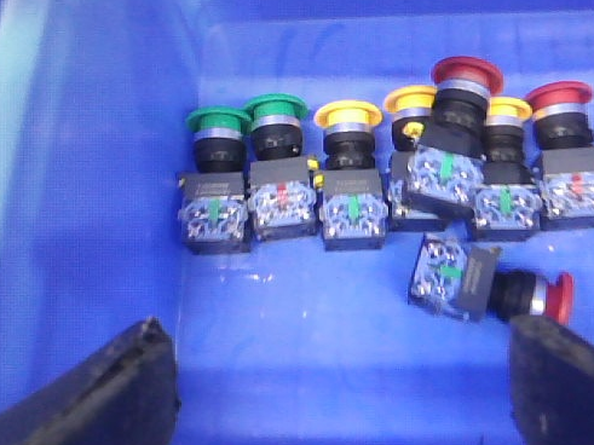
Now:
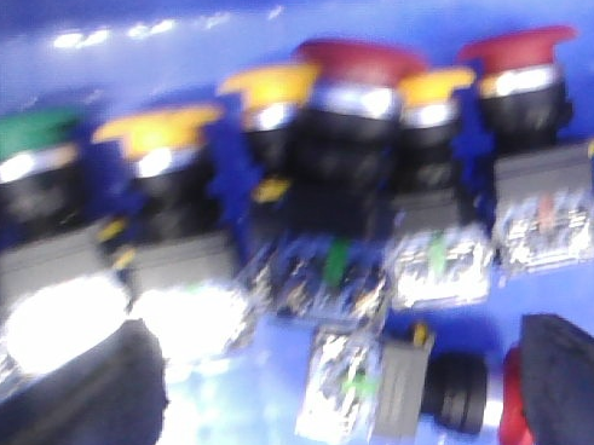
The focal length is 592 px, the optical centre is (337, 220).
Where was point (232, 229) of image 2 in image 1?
[381, 174]
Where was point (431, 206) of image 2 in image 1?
[503, 167]
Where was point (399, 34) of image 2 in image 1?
hidden
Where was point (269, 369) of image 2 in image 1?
[387, 278]
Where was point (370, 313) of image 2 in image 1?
[465, 201]
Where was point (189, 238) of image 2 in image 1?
[358, 169]
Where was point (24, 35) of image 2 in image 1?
[276, 78]
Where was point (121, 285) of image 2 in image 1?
[314, 190]
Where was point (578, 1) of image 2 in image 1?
out of view
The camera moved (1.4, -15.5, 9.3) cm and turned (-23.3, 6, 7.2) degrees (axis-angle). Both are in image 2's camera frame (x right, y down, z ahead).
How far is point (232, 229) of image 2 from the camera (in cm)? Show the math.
Match in image 1: (381, 174)
Lens distortion: small
With the camera's turn undone = (381, 174) rotated by (23.3, -6, -7.2) degrees = (296, -93)
Parallax in y = -93 - 229 = -322 px
Pixels from centre = -93 - 220 = -313 px
Depth = (focal length · move down - pixels from centre · move ahead) / parallax = (592 · (-15.5) - (-313) · 9.3) / (-322) = (-9176 - (-2910.9)) / (-322) = -6265.1 / (-322) = 19.5 cm
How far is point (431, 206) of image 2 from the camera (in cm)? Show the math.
Match in image 1: (503, 167)
Lens distortion: small
With the camera's turn undone = (503, 167) rotated by (23.3, -6, -7.2) degrees = (430, -115)
Parallax in y = -115 - 206 = -321 px
Pixels from centre = -115 - 220 = -335 px
Depth = (focal length · move down - pixels from centre · move ahead) / parallax = (592 · (-15.5) - (-335) · 9.3) / (-321) = (-9176 - (-3115.5)) / (-321) = -6060.5 / (-321) = 18.9 cm
